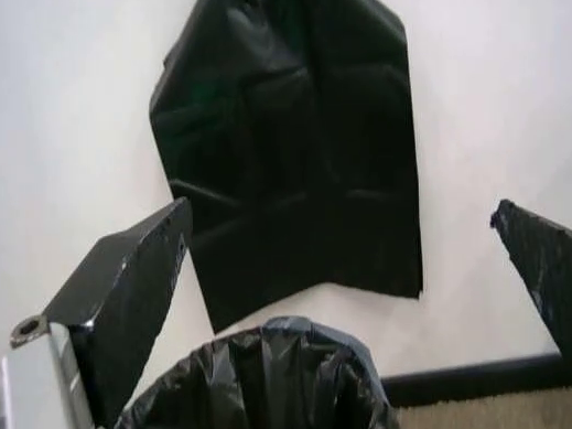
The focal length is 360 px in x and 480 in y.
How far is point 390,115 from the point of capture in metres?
0.390

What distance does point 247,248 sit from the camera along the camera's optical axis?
48.7 centimetres

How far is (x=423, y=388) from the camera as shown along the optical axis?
0.575 meters

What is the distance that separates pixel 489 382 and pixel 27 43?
745 millimetres

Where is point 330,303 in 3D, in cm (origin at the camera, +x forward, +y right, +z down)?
(54.0, 6.6, 10.1)

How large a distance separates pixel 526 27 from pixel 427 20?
112 mm

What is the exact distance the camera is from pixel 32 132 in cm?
48.9

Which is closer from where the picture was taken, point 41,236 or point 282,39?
point 282,39

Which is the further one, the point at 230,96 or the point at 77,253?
the point at 77,253

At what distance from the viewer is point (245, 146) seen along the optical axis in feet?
1.442

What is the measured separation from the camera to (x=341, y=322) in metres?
0.551

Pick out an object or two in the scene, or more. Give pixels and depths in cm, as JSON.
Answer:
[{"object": "gathered bag", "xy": [258, 393], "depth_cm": 37.9}]

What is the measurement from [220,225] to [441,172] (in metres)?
0.291

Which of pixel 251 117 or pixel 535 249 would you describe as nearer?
pixel 535 249

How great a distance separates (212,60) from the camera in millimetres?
404

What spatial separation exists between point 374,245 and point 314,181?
0.323 ft

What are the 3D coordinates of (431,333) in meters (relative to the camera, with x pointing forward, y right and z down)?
(0.546, 0.225, 0.138)

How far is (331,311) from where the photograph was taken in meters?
0.545
